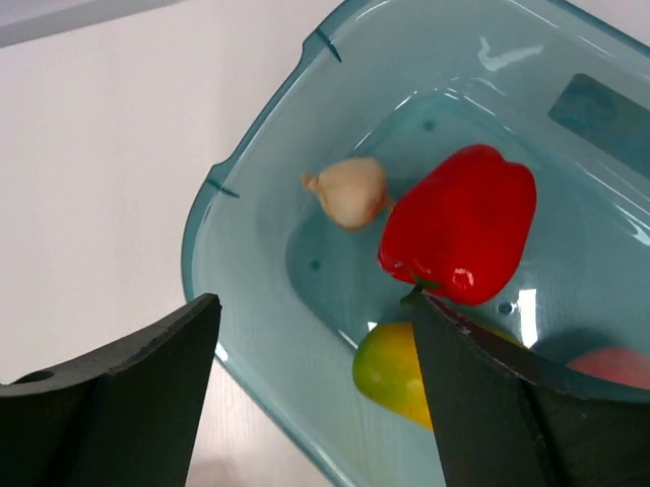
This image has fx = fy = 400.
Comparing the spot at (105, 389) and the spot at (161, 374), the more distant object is the spot at (161, 374).
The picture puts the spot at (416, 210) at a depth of 0.207m.
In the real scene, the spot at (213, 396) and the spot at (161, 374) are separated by 0.246m, point to point.
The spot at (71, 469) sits 0.063m from the camera.
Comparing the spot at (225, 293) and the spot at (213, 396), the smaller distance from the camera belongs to the spot at (225, 293).
